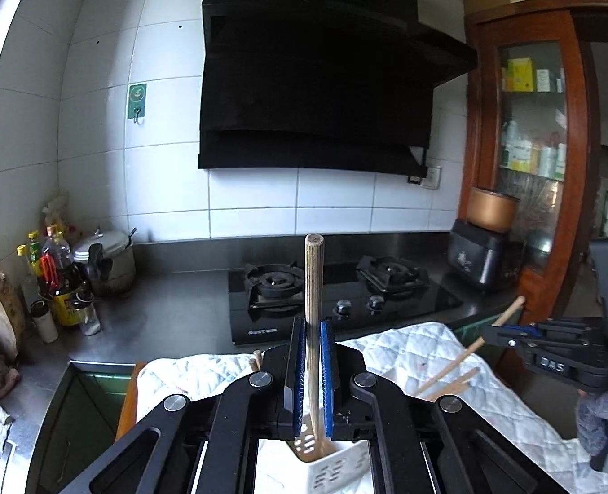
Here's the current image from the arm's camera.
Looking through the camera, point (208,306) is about 0.79m away.
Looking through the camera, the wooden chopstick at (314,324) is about 0.12m away.
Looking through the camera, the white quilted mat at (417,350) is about 0.59m away.
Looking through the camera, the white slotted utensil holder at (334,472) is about 0.25m away.
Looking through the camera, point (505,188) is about 1.04m away.
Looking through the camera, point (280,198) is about 1.04m away.
